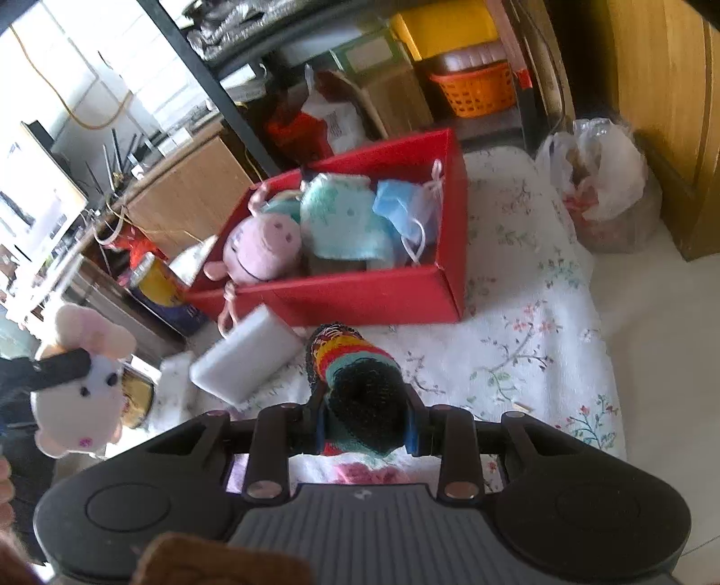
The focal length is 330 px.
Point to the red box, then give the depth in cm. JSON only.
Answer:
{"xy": [360, 298], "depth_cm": 25.3}

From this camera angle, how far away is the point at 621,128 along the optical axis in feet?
1.21

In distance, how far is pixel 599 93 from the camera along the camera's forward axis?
20.31 inches

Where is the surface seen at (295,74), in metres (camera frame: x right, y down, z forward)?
(-0.191, -0.679, 0.769)

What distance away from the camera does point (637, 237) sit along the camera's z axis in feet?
1.44

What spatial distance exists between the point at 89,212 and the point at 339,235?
3.992 ft

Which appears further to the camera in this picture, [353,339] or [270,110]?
[270,110]

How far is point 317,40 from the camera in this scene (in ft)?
2.31

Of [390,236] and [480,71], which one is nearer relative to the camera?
[390,236]

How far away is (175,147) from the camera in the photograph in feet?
2.21

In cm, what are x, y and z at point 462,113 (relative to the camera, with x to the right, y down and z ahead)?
(22.8, -45.4, 64.3)

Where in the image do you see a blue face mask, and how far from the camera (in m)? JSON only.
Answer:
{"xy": [400, 211], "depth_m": 0.231}

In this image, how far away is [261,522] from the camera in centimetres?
4.7

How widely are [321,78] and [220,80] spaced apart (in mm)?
249

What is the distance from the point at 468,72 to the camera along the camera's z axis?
21.44 inches

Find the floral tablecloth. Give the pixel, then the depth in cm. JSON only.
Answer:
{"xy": [518, 342], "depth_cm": 22.5}

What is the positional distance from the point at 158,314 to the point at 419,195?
1.068 feet

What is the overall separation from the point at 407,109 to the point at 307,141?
0.24 meters

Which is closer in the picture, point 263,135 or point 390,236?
point 390,236

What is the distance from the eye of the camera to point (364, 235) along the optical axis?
0.895 ft

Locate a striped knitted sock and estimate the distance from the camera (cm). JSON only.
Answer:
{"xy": [354, 372], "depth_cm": 11.3}

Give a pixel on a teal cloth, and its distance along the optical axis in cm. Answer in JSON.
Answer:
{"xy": [346, 221], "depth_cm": 27.6}
